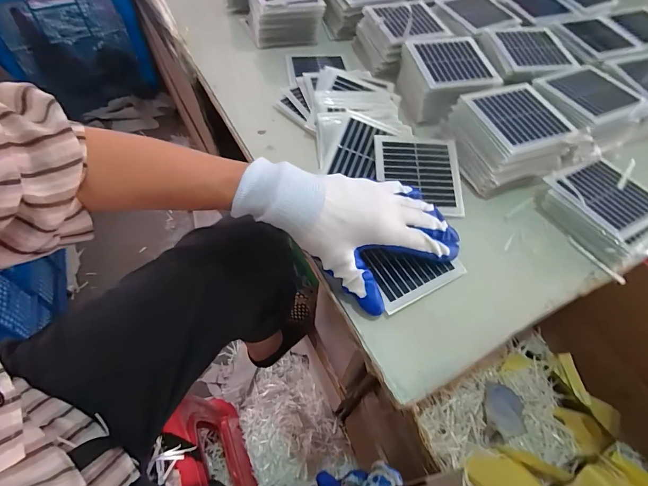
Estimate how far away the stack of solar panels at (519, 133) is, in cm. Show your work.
Opposite edges: (459, 171), (574, 127)
Real span ≈ 14.3 cm
Span in the image = √((574 − 459)² + (171 − 127)²) = 123 px
Focal length ≈ 360 px
Depth = focal length × real span ÷ span in the image = 360 × 14.3 ÷ 123 = 41.9 cm
